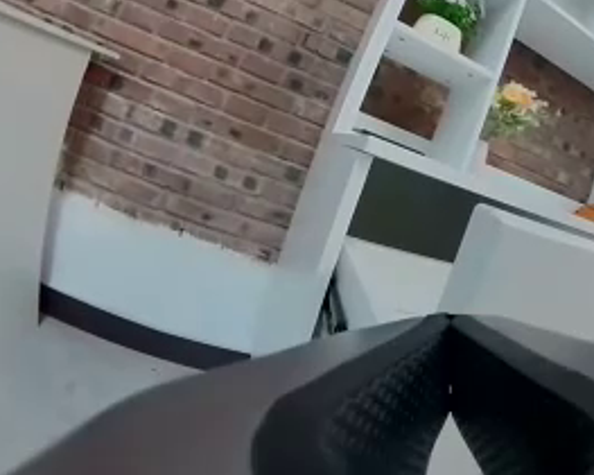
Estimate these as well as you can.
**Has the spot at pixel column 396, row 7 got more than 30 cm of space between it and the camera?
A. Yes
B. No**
A

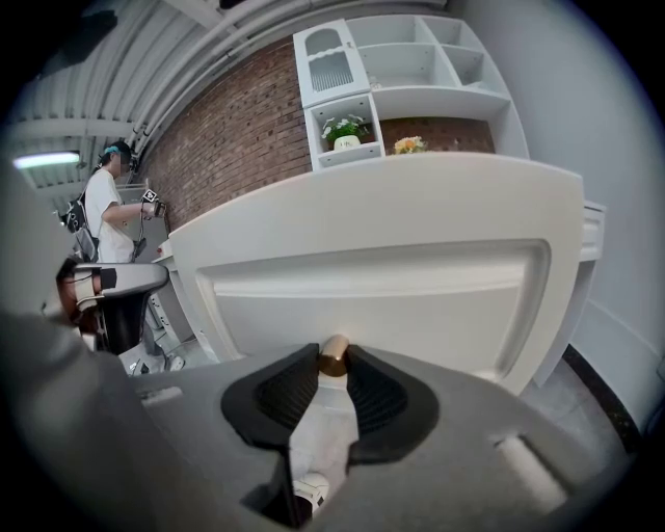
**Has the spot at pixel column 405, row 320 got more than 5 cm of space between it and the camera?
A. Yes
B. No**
A

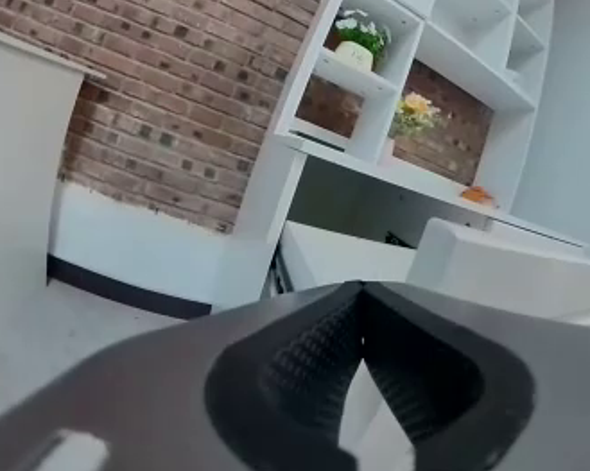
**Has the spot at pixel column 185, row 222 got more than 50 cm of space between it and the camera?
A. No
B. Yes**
B

